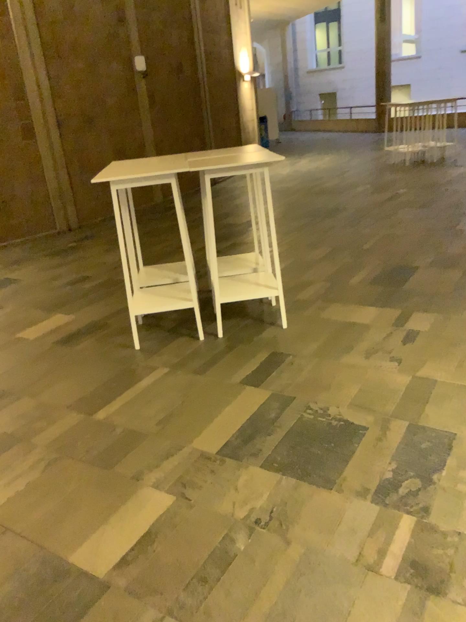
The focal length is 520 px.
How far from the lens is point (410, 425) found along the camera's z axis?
8.06 ft

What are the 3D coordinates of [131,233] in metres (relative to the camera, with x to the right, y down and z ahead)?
(-0.75, -0.53, 3.88)

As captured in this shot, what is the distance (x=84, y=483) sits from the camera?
91.0 inches

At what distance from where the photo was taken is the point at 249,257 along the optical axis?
433 cm

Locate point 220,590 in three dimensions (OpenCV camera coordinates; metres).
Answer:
(-0.04, 0.96, 1.73)

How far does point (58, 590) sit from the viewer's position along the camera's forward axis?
1.81 m

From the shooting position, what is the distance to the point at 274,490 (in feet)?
7.04

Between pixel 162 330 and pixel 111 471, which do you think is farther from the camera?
pixel 162 330

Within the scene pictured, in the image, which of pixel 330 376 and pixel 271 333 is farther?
pixel 271 333

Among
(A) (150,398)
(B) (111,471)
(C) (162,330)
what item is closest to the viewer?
(B) (111,471)

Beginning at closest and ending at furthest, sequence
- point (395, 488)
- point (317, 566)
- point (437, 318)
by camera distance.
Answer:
point (317, 566) → point (395, 488) → point (437, 318)

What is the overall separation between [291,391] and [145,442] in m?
0.84

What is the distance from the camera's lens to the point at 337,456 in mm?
2305

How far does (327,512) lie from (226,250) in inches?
119

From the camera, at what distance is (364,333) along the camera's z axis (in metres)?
3.44

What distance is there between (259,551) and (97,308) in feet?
9.75

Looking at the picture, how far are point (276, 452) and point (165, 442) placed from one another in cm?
56

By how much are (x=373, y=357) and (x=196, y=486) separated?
1.42m

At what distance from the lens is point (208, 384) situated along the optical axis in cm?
304

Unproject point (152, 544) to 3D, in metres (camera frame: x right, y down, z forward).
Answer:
(-0.30, 0.90, 1.94)

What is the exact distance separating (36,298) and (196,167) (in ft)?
7.60

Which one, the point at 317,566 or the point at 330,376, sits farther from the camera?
the point at 330,376

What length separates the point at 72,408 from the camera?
2.94 metres
